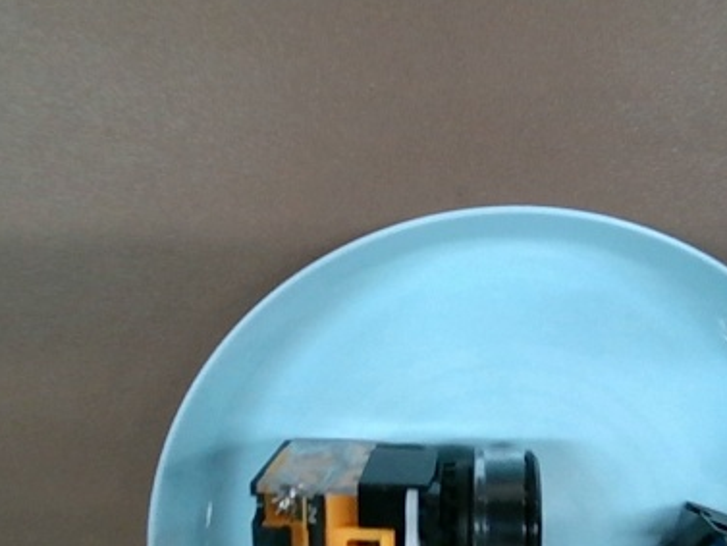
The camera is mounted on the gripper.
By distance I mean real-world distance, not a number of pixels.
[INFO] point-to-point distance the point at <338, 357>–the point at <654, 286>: 8.3 cm
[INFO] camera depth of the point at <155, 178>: 20.1 cm
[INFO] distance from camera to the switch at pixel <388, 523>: 16.7 cm
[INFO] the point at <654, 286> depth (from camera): 18.1 cm
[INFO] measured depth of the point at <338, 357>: 19.9 cm
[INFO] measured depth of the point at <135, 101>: 20.0 cm
